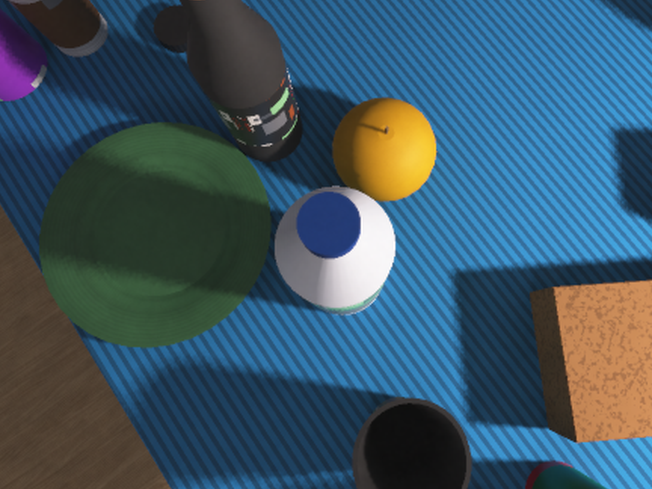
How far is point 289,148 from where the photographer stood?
0.46 metres

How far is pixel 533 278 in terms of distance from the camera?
44.1 centimetres

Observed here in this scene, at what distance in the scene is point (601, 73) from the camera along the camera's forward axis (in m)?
0.47

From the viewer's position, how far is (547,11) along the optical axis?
480 millimetres

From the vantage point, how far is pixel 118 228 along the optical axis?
0.47 m

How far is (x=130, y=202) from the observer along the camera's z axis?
0.47 meters

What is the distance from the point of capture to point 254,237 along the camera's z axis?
0.45 m

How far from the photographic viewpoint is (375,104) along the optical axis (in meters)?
0.40

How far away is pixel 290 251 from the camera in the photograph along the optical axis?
0.29m
